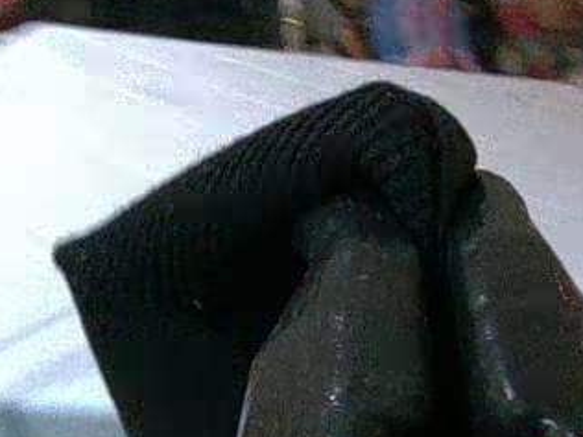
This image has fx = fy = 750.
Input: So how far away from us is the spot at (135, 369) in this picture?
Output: I'd estimate 4.2 in.
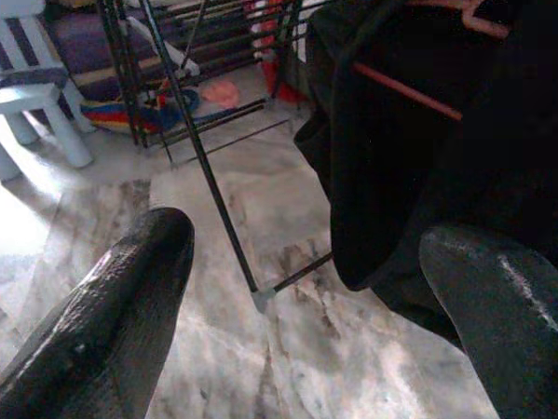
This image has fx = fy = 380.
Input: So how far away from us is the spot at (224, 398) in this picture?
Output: I'd estimate 29.9 in.
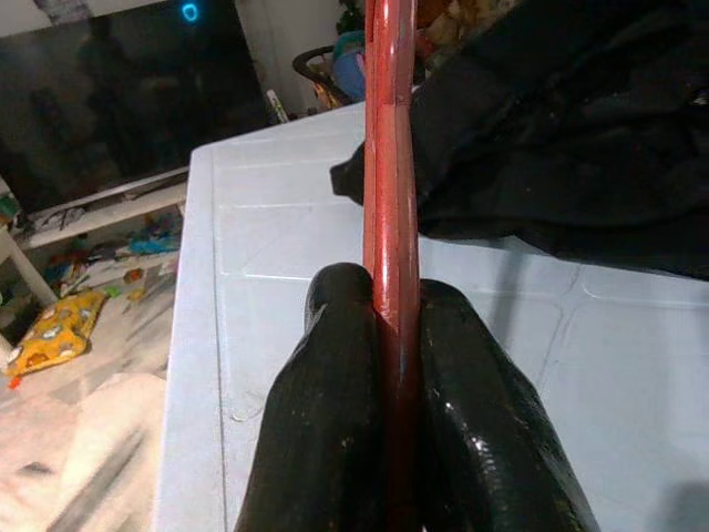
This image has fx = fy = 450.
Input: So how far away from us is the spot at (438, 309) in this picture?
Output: I'd estimate 2.9 in.
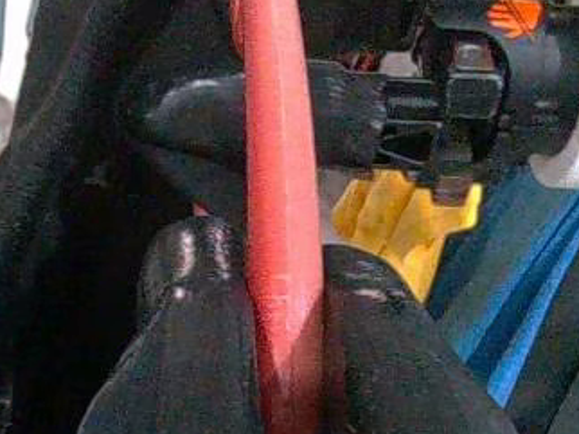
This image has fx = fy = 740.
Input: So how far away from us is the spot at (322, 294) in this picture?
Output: I'd estimate 3.2 in.
